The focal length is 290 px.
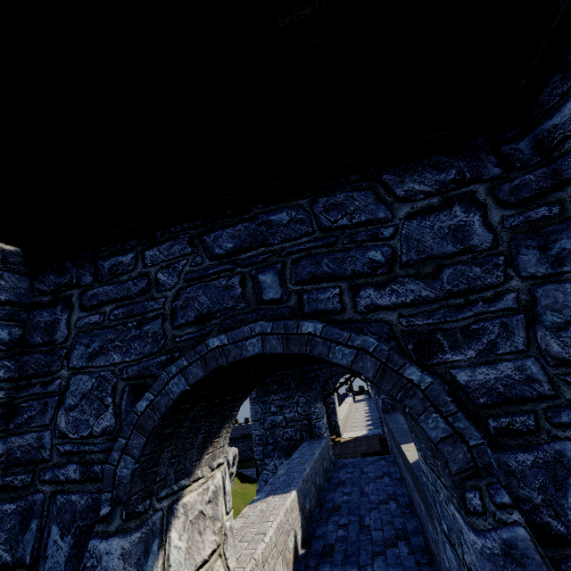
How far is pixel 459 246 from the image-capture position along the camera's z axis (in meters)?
2.60

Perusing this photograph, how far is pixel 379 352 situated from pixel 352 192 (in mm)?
1682

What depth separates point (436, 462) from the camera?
248 cm

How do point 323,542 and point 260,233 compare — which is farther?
point 323,542

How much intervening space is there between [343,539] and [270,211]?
24.3ft

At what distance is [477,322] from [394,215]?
1221 millimetres

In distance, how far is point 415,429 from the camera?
10.4ft

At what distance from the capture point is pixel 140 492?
2734mm

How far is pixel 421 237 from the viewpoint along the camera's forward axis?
2.71m

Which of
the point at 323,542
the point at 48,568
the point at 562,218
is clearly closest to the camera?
the point at 562,218

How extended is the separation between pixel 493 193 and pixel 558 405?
6.02 feet

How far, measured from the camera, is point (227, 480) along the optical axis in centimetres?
432

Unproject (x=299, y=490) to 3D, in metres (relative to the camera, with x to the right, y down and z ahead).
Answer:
(0.34, 5.09, 7.10)

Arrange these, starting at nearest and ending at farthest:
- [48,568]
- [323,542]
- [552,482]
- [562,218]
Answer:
[552,482] < [562,218] < [48,568] < [323,542]

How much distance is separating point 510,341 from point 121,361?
12.2ft

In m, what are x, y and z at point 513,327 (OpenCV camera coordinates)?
(1.84, 0.34, 2.31)

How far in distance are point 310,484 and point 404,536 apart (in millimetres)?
2786

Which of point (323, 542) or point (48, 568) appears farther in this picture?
point (323, 542)

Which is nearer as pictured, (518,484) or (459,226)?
(518,484)

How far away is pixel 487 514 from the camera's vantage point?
1.90m

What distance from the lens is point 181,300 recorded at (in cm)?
317

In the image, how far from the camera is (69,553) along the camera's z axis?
266 cm

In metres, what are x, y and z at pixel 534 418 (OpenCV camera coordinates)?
(1.84, 0.98, 2.11)
